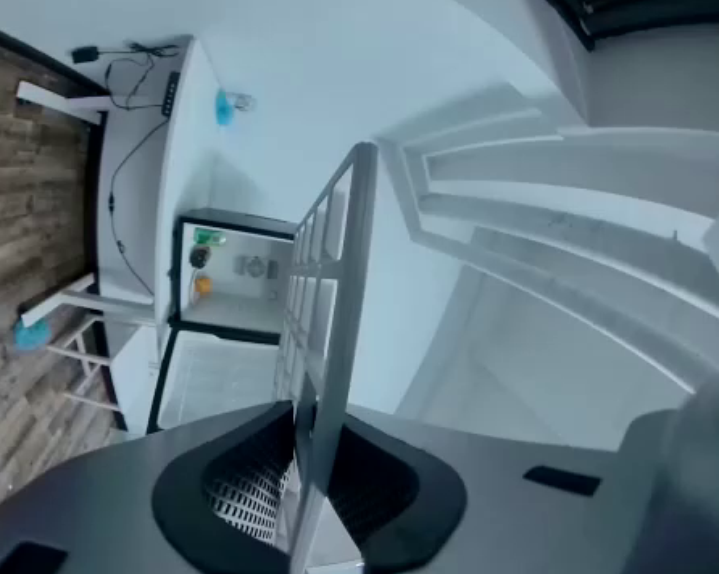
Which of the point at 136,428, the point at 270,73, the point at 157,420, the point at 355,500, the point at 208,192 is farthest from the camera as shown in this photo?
the point at 136,428

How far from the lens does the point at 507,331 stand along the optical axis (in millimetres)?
1813

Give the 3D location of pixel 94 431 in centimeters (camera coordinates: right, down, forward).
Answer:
(-190.5, 115.5, 98.3)

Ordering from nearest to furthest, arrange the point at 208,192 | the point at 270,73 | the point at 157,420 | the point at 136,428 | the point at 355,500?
the point at 355,500
the point at 157,420
the point at 270,73
the point at 208,192
the point at 136,428

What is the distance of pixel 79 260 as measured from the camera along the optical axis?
79.7 centimetres

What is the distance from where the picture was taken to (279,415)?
0.286ft

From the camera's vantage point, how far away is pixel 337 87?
2.672 ft

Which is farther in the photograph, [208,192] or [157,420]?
[208,192]

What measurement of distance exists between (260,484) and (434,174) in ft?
4.996

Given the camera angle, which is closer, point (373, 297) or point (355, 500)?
point (355, 500)

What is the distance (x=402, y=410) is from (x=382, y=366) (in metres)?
0.660

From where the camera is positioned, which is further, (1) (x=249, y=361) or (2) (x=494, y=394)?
(2) (x=494, y=394)

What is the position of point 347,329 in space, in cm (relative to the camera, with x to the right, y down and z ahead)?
(-0.4, 1.4, 8.1)

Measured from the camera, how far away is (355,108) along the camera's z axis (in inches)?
38.33

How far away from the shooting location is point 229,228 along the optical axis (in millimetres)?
680

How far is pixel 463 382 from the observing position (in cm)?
207.2

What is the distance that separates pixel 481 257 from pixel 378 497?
1.119 meters

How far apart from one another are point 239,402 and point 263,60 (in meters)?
1.188

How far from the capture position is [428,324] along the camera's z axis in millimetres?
1789

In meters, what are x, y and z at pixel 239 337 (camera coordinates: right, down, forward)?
(-0.422, 0.188, 0.786)

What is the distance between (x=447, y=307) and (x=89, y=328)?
248.8cm

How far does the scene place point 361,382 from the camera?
1817 mm

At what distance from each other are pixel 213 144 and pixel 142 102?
1.196 feet
